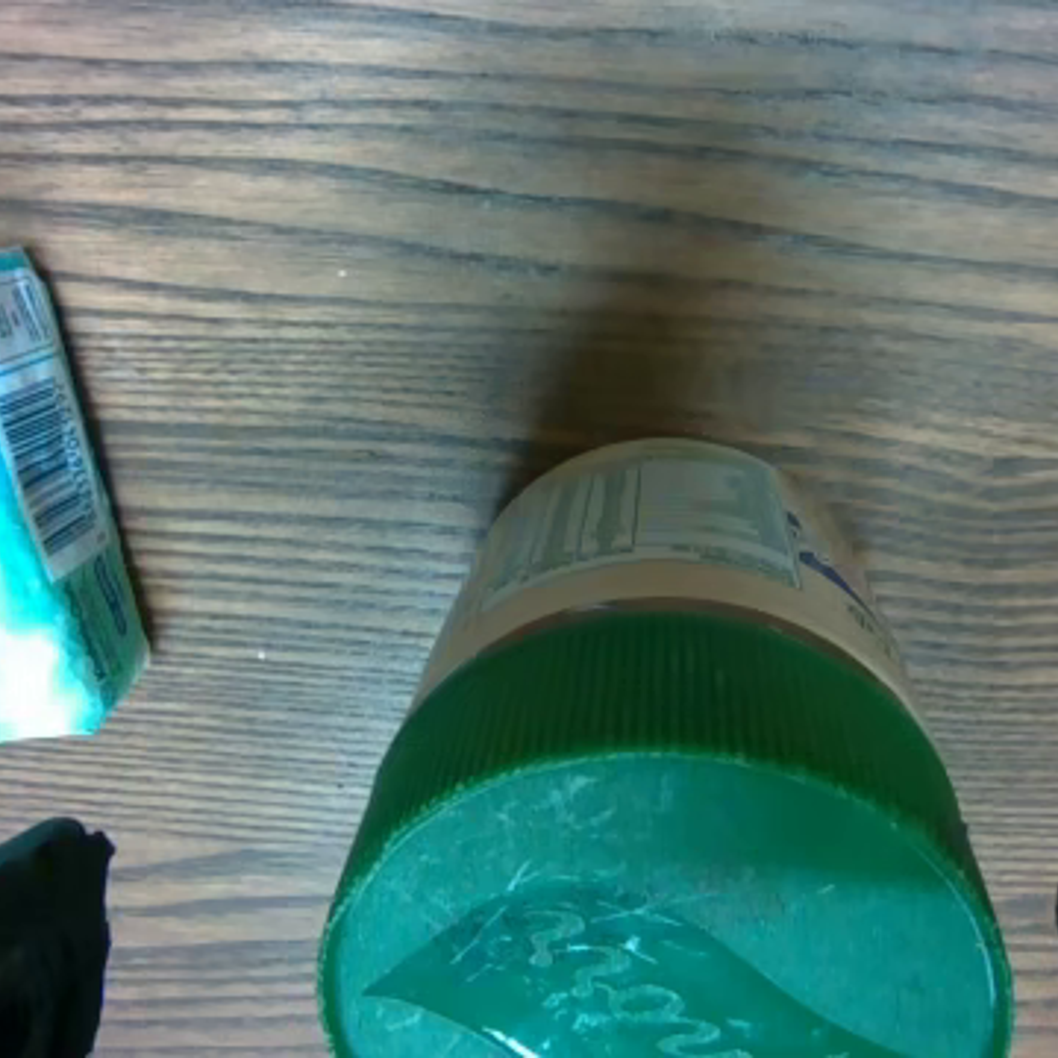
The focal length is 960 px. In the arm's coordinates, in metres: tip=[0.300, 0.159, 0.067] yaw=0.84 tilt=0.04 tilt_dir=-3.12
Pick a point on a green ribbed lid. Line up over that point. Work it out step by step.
Green ribbed lid: pixel (659, 877)
Spot straight below the gripper: (606, 874)
Error right in the image ≈ 0.004 m
Error up in the image ≈ 0.012 m
Image right, in the arm's axes = (cos(yaw), sin(yaw)) = (cos(0.84), sin(0.84)) = (0.667, 0.745)
Image up, in the arm's axes = (-sin(yaw), cos(yaw)) = (-0.745, 0.667)
Move = error right · image right + error up · image up = 0.004 · (0.667, 0.745) + 0.012 · (-0.745, 0.667) = (-0.006, 0.011) m
Goal = tip + move = (0.300, 0.159) + (-0.006, 0.011) = (0.294, 0.170) m
Length of the move = √((-0.006)² + 0.011²) = 0.013 m
Lined up already (within 0.02 m)? 0.013 < 0.02, so yes
